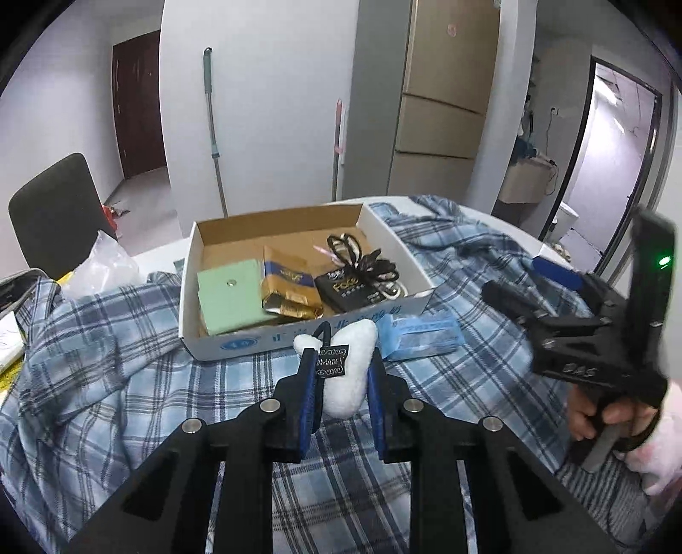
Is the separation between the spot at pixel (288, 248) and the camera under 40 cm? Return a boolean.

True

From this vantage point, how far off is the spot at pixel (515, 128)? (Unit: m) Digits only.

1.140

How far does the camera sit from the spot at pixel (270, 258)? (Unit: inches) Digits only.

10.0

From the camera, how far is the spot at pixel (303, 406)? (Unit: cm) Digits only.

7.8

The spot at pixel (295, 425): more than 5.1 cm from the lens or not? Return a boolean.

True

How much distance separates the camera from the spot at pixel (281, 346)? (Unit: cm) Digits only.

22.7

